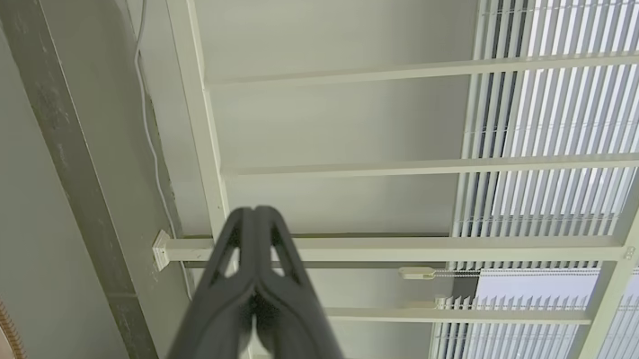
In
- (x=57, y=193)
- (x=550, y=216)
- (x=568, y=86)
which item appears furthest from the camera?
(x=550, y=216)

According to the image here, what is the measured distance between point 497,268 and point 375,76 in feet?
1.913

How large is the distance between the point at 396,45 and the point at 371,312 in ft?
2.050

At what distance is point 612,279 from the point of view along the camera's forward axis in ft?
3.198

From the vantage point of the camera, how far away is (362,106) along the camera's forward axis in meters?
1.060

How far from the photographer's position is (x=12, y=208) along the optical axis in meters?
0.587

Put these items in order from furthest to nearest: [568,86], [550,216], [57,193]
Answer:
[550,216], [568,86], [57,193]

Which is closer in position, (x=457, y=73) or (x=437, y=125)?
(x=457, y=73)

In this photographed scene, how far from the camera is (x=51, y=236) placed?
26.89 inches

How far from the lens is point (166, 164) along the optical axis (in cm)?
110.7

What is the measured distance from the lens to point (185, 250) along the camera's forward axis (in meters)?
0.982

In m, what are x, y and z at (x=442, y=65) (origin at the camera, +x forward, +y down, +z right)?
(0.788, -0.191, 0.201)

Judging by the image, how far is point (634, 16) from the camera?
854mm

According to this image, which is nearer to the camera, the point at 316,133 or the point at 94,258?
the point at 94,258

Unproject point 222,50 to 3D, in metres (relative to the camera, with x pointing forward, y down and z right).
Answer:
(0.993, -0.299, -0.224)

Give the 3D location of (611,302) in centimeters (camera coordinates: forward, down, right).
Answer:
(99.6, 25.5, 59.7)

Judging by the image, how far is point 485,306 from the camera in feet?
3.737

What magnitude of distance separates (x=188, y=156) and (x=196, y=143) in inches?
11.53

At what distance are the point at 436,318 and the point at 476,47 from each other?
2.042 ft

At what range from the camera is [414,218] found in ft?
3.781

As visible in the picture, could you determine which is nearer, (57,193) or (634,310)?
(57,193)

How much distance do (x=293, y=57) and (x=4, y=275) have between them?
2.394 feet

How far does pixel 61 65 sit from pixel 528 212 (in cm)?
98.0
